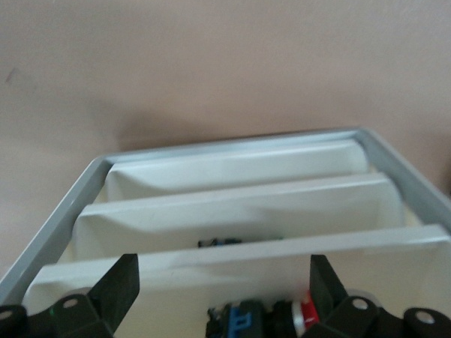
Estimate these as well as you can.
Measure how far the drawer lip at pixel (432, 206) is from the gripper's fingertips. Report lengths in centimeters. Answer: That's about 14.3 cm.
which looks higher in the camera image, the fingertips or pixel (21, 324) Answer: In the camera image, the fingertips appear higher than pixel (21, 324).
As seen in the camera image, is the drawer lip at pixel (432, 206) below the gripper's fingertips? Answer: No.
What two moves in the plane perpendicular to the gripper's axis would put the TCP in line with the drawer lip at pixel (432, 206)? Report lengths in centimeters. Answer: You'd move 13.7 cm to the right and 3.0 cm up.
